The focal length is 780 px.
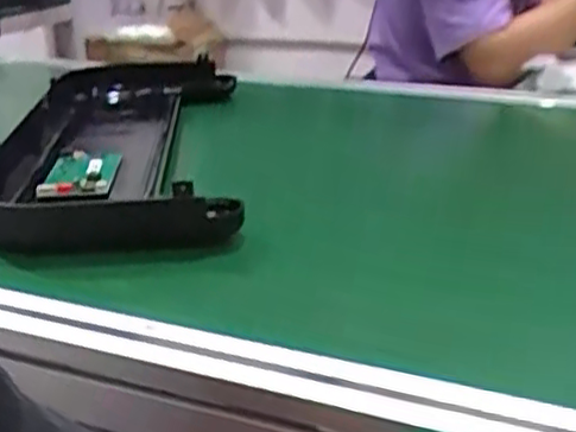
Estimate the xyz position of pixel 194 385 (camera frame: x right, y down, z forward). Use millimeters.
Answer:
(-51, 92, 426)

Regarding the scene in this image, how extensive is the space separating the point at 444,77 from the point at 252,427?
72.7cm

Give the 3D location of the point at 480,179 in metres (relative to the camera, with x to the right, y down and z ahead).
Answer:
(0.216, -0.041, 0.883)

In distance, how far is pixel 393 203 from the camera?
38.31 inches

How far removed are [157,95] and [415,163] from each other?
0.34m

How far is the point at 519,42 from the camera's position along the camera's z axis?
3.053 ft

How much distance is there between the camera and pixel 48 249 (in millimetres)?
570

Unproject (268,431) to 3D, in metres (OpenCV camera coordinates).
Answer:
(-0.010, 0.115, 0.419)

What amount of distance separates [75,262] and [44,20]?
175.5 centimetres

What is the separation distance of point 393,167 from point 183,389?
0.50 metres

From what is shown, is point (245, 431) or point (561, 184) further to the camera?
point (561, 184)

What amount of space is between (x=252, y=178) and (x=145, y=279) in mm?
457

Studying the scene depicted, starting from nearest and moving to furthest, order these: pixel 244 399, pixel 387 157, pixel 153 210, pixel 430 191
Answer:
pixel 244 399
pixel 153 210
pixel 387 157
pixel 430 191

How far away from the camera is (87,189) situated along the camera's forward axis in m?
0.66

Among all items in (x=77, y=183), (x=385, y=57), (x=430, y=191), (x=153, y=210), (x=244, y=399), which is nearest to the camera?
(x=244, y=399)

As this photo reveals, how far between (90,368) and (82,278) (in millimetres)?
116

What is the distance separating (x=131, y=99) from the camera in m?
1.03

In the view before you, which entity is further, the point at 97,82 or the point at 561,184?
the point at 97,82

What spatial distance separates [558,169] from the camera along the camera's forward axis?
2.773 ft

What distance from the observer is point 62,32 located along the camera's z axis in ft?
7.02

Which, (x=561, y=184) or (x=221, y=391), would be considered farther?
(x=561, y=184)

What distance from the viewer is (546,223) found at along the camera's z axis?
3.142ft

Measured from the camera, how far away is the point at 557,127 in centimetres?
77.5
